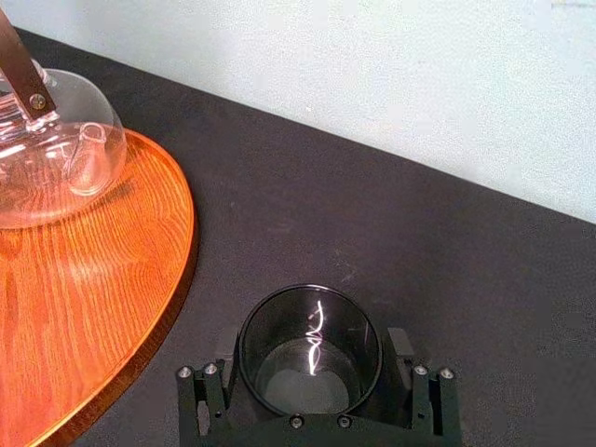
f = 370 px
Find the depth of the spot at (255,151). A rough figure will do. 14 inches.
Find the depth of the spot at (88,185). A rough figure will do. 11 inches.
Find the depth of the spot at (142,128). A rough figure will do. 15 inches.
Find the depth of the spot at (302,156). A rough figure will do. 14 inches.
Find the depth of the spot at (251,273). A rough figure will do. 10 inches.
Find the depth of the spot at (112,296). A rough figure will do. 10 inches.
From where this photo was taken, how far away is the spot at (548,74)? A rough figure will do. 10 inches.
